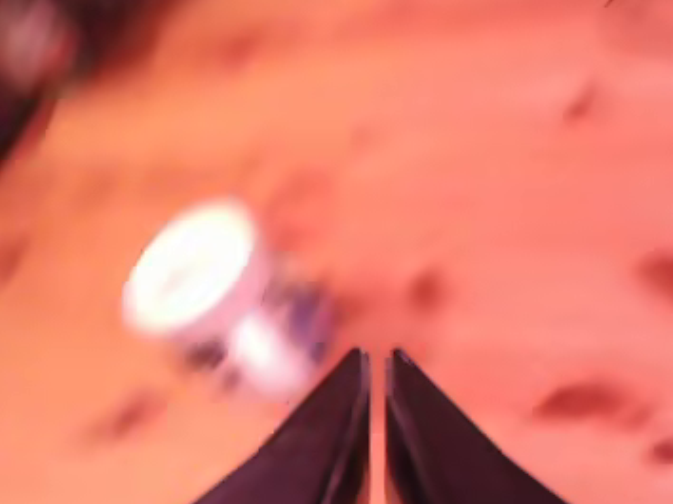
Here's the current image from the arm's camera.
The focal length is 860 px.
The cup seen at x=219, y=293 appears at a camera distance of 42.3 centimetres.
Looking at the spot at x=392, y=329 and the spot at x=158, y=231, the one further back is the spot at x=158, y=231.
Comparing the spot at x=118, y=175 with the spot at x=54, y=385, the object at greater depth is the spot at x=118, y=175.
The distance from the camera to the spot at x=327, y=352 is 47.5 centimetres.
